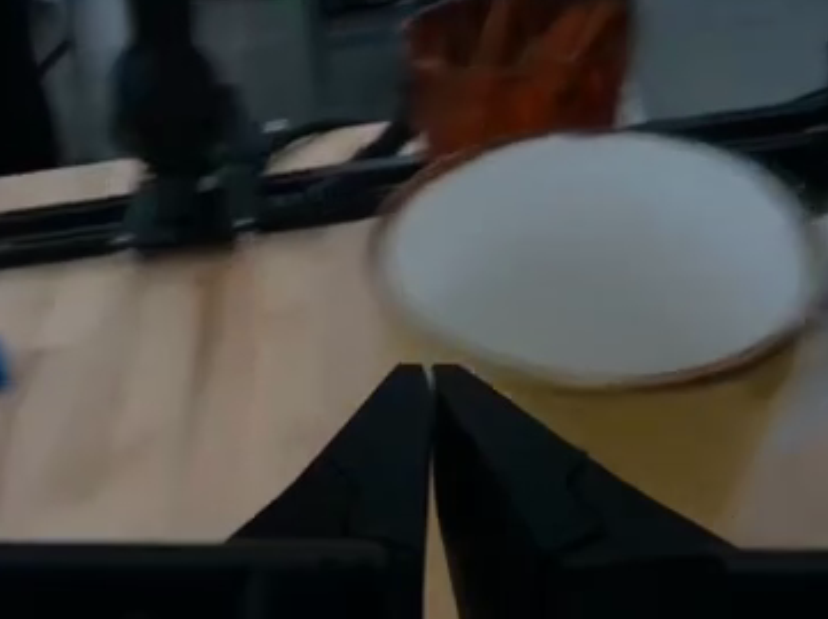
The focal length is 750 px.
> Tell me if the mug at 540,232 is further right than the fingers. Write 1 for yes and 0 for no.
1
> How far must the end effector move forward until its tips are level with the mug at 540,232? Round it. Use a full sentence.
Along the tool axis, the mug at 540,232 sits beyond the tool tip by 3 in.
